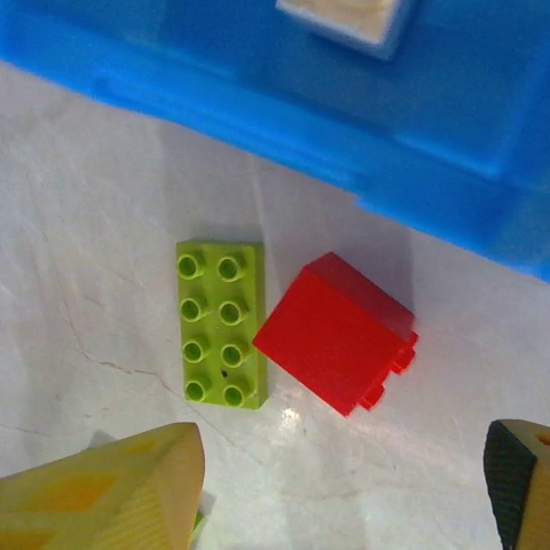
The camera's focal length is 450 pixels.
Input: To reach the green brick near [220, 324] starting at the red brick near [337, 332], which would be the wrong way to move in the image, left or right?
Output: right
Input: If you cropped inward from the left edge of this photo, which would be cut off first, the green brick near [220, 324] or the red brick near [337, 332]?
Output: the green brick
